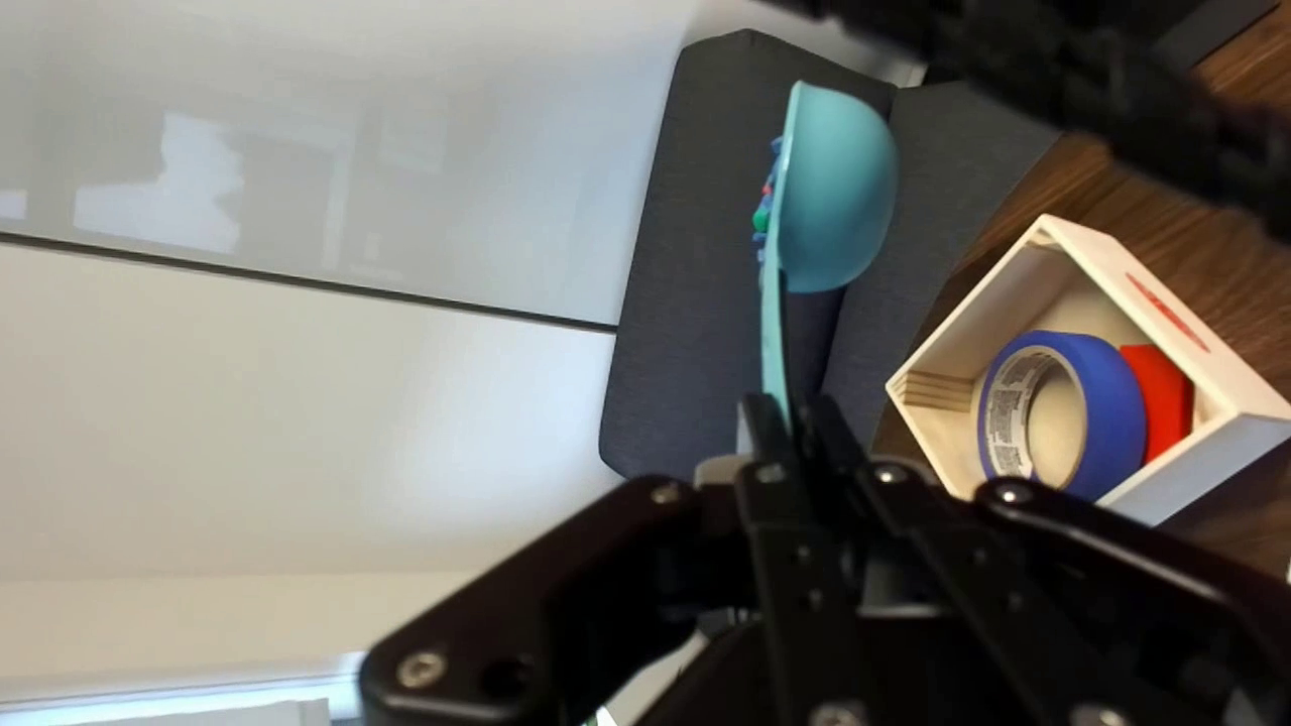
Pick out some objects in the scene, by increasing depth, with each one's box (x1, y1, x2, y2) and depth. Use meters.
- red block: [1120, 345, 1193, 464]; 0.338 m
- blue tape roll: [977, 331, 1147, 501]; 0.339 m
- wooden box: [887, 215, 1291, 524]; 0.404 m
- white glossy cabinet: [0, 0, 909, 324]; 1.456 m
- dark gray chair: [600, 30, 1058, 480]; 1.466 m

